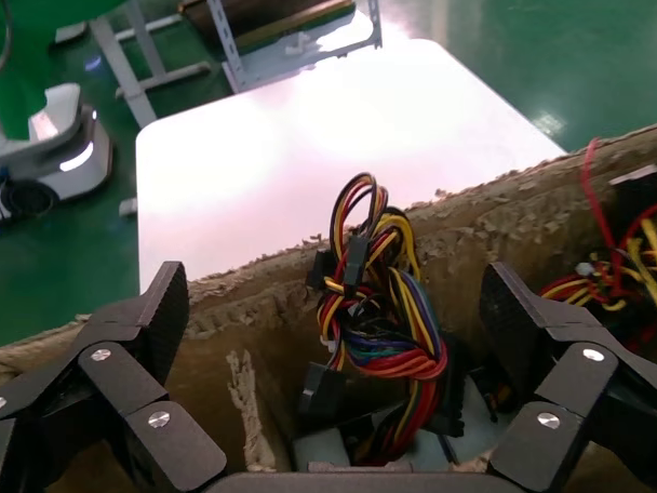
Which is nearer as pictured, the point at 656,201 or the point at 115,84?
the point at 656,201

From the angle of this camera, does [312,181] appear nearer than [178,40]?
Yes

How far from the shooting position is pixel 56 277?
1.573 m

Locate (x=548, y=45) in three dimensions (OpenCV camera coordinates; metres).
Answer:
(0.952, -0.872, 2.094)

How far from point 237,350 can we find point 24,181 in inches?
72.10

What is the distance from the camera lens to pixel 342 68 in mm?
903

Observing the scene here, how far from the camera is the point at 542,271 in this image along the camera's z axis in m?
0.248

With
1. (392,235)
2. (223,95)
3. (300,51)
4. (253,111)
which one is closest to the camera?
(392,235)

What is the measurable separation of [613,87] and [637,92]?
0.083 meters

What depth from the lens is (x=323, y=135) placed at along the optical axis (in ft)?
2.519

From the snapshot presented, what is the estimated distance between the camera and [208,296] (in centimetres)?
20.8

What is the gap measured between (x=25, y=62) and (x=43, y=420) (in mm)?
1516

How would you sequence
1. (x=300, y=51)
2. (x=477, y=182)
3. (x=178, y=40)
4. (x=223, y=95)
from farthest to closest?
(x=178, y=40) → (x=223, y=95) → (x=300, y=51) → (x=477, y=182)

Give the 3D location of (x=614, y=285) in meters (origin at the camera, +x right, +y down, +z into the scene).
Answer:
(0.124, 0.017, 0.210)

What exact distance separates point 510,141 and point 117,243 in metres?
1.383

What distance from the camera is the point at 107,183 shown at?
6.183 feet

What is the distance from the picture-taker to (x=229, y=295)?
210 millimetres

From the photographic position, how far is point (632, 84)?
1812 millimetres

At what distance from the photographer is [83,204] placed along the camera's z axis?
181.7 cm

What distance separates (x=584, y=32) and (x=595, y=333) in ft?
7.997

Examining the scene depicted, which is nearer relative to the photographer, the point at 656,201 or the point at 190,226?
the point at 656,201

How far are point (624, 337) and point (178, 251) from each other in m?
0.544

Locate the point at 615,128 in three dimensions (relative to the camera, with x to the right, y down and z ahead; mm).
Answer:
(989, -410, 1678)
